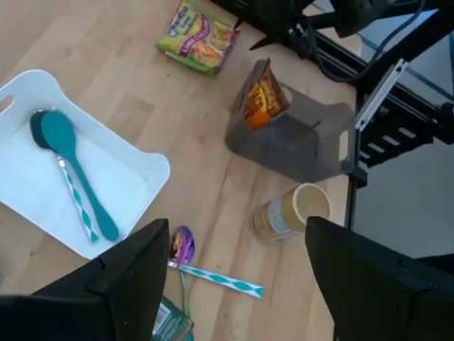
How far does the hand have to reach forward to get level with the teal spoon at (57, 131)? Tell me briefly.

It's 27.8 cm.

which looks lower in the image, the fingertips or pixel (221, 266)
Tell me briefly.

Pixel (221, 266) is lower in the image.

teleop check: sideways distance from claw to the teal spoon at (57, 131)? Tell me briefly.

My estimate is 19.9 cm left.

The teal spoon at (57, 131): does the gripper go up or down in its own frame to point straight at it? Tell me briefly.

Go down.

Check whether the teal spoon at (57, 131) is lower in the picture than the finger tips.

No.

